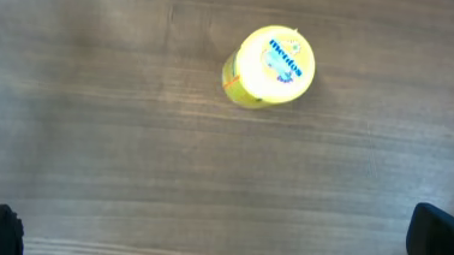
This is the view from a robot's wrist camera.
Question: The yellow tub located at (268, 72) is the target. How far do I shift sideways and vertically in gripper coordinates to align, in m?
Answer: 0.039 right / 0.041 down

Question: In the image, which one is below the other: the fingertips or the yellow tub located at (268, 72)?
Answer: the fingertips

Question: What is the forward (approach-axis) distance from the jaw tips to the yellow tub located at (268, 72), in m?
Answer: 0.183

